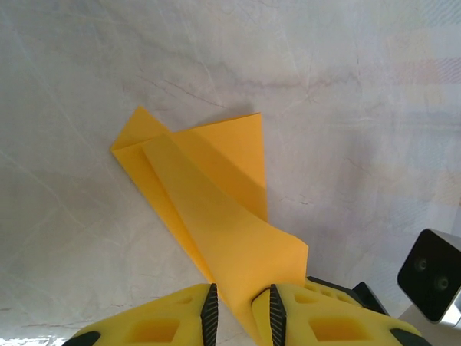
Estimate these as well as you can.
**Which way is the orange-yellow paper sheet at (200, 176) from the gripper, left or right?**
Left

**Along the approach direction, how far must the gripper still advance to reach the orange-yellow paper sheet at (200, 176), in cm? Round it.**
Around 4 cm

